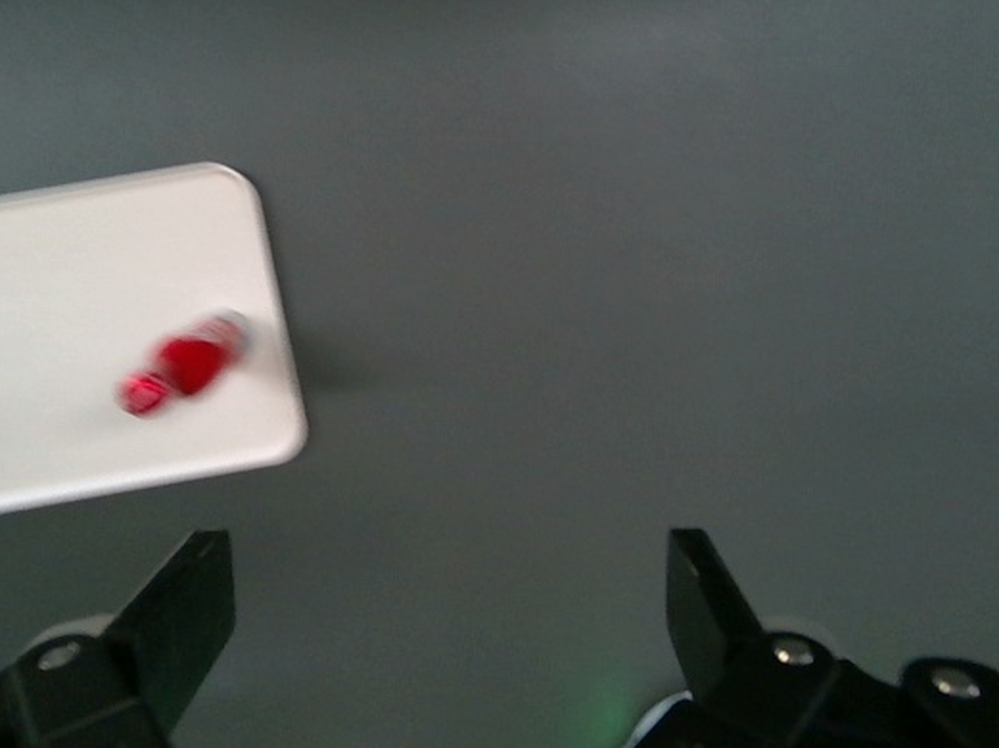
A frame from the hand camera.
Q: Tell me the sideways distance I'd have to cover to line up with the bottle at pixel x=196, y=355.
A: 197 mm to the left.
Q: How far forward of the tool tip is the bottle at pixel x=196, y=355, along the tool axis?
A: About 359 mm.
